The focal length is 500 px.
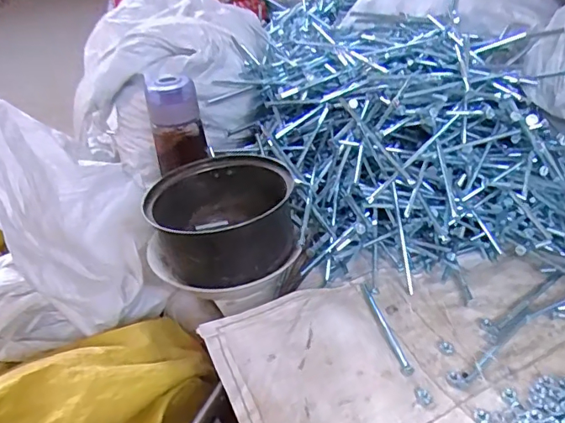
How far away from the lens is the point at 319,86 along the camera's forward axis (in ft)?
2.15

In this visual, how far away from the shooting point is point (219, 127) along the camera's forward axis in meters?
0.73

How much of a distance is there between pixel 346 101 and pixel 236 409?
1.238 feet

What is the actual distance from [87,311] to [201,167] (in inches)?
8.56

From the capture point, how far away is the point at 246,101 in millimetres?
713

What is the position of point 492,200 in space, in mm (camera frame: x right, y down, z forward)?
(248, -13, 585)

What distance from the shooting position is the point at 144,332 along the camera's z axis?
578 mm

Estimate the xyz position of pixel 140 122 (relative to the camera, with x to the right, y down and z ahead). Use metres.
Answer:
(-0.199, -0.126, 0.703)

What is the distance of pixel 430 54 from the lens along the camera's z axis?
0.60m

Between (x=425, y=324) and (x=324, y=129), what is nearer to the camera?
(x=425, y=324)

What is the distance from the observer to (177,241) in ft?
1.63

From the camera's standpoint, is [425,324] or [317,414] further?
[425,324]

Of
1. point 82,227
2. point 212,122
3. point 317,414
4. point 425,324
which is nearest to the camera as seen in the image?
point 317,414

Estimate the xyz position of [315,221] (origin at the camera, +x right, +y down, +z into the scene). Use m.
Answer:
(0.042, 0.012, 0.627)

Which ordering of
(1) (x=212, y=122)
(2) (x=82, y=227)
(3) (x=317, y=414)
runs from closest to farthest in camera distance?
(3) (x=317, y=414) < (2) (x=82, y=227) < (1) (x=212, y=122)

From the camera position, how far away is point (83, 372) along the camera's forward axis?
0.48 meters

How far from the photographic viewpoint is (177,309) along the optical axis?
673 mm

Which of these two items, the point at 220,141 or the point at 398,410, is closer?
the point at 398,410

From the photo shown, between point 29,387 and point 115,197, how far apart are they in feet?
0.88

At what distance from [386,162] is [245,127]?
0.762 ft

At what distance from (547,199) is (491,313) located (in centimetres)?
14.8

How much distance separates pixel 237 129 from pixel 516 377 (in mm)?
482

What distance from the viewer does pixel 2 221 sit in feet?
1.84
